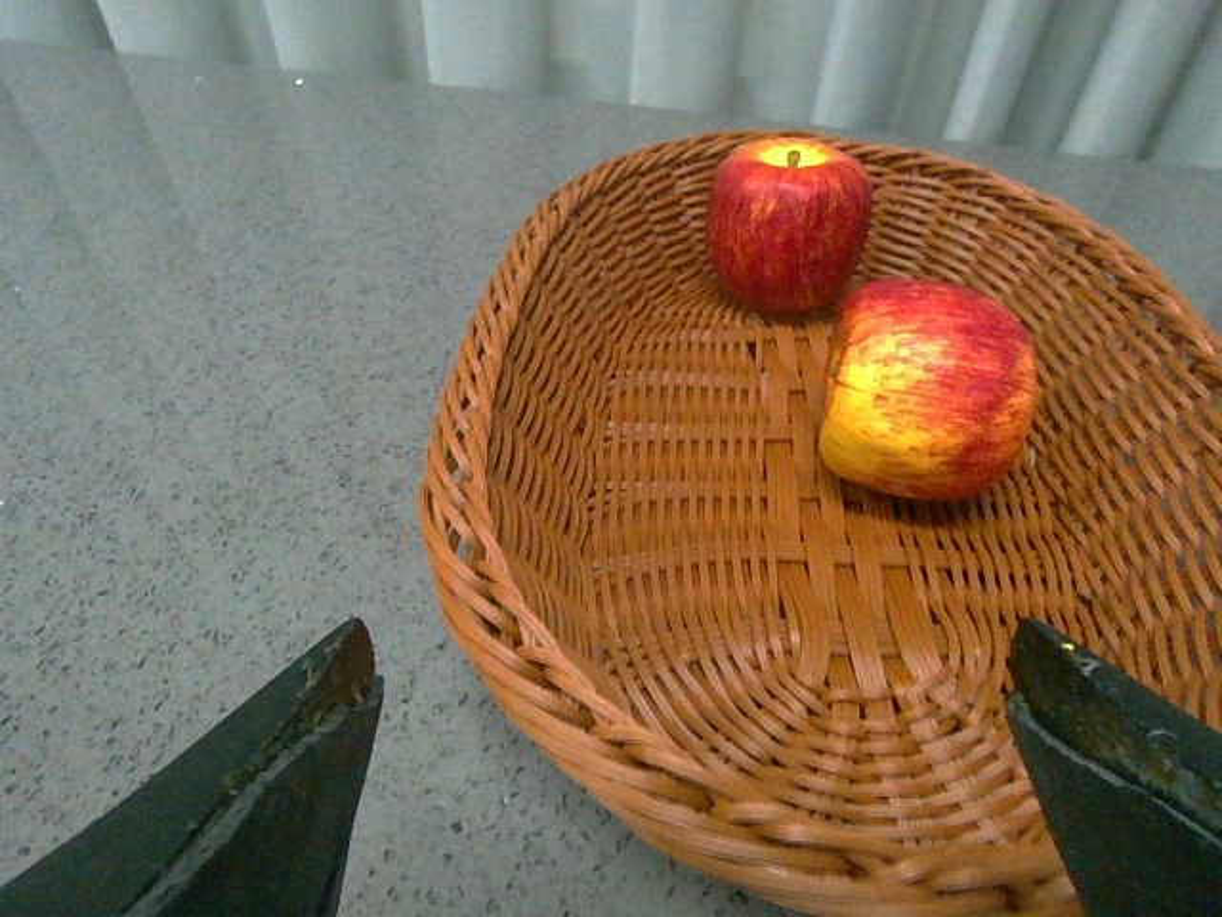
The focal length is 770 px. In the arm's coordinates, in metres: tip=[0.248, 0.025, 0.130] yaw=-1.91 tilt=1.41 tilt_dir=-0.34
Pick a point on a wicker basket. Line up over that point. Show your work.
Wicker basket: pixel (753, 648)
Where the gripper would land: (650, 806)
Error right in the picture ≈ 0.035 m
Error up in the picture ≈ 0.070 m
Picture right, in the arm's axes = (cos(yaw), sin(yaw)) = (cos(-1.91), sin(-1.91)) = (-0.333, -0.943)
Picture up, in the arm's axes = (-sin(yaw), cos(yaw)) = (0.943, -0.333)
Move = error right * picture right + error up * picture up = 0.035 * (-0.333, -0.943) + 0.070 * (0.943, -0.333) = (0.054, -0.056) m
New position = tip + move = (0.248, 0.025) + (0.054, -0.056) = (0.302, -0.031) m
Length of the move = sqrt(0.054^2 + (-0.056)^2) = 0.078 m
Already lined up (within 0.02 m)? 0.078 >= 0.02, so no
